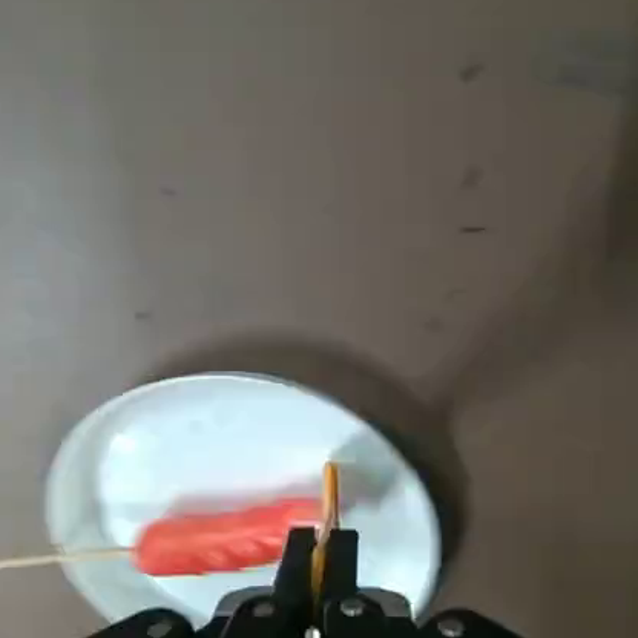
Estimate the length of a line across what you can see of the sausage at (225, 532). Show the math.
Physical span ≈ 2.8 cm
Edge pixels: (222, 511), (233, 572)
Apparent span = √((233 - 222)² + (572 - 511)²) = 62 px
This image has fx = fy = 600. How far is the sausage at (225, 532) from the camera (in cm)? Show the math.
Depth = focal length · physical span / apparent span = 600 · 2.8 / 62 = 27.1 cm
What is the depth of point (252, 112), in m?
0.218
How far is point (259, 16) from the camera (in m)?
0.204
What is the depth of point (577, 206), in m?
0.223
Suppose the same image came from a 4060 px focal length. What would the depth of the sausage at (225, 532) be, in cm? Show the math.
Depth = focal length · physical span / apparent span = 4060 · 2.8 / 62 = 183.4 cm
